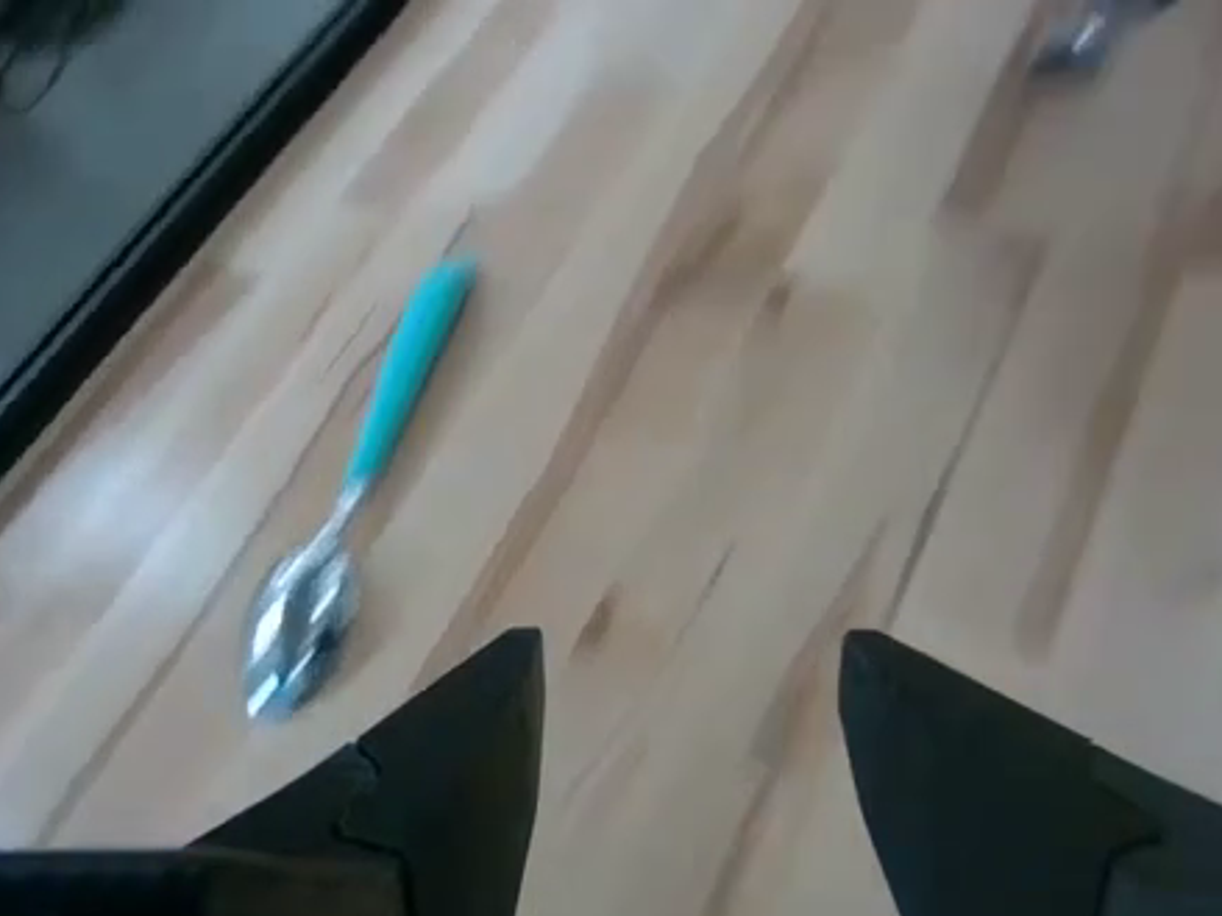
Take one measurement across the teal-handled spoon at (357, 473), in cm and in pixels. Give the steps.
True span ≈ 18.8 cm
Edges: (262, 718), (438, 266)
Span in the image = √((438 − 262)² + (718 − 266)²) = 485 px
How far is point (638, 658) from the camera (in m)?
0.286
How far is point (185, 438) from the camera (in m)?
0.376
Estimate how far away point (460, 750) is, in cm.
7.3
